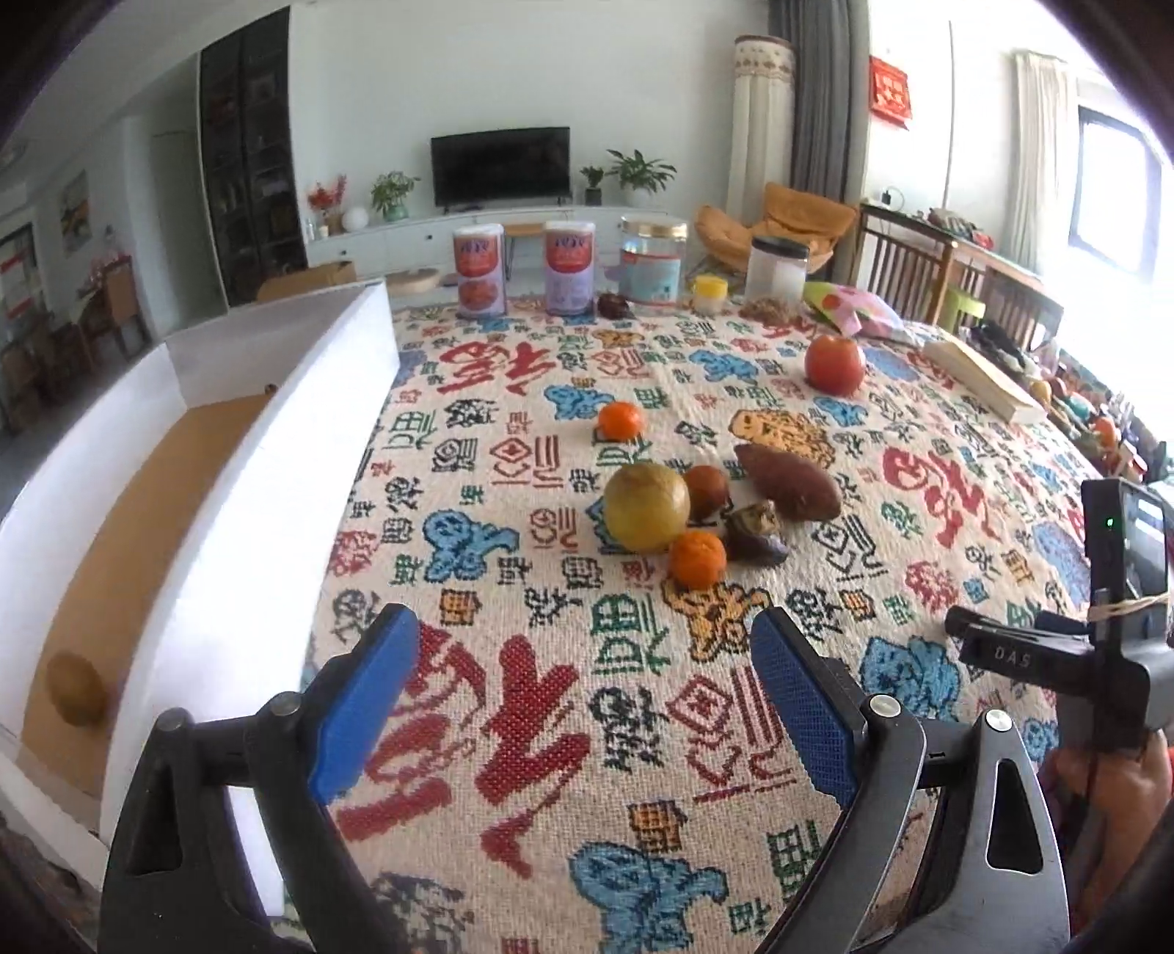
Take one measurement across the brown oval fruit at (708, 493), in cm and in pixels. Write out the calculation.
Physical size: about 3.1 cm
Endpoints: (703, 465), (712, 514)
Size in the image = sqrt((712 - 703)^2 + (514 - 465)^2) = 50 px
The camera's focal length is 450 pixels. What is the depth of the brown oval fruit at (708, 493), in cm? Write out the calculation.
Distance from the camera = focal length * physical size / size in the image = 450 * 3.1 / 50 = 27.9 cm
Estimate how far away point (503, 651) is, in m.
0.212
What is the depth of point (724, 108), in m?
2.091
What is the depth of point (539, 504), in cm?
29.3
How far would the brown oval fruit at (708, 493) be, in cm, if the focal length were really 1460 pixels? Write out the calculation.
Distance from the camera = focal length * physical size / size in the image = 1460 * 3.1 / 50 = 90.5 cm
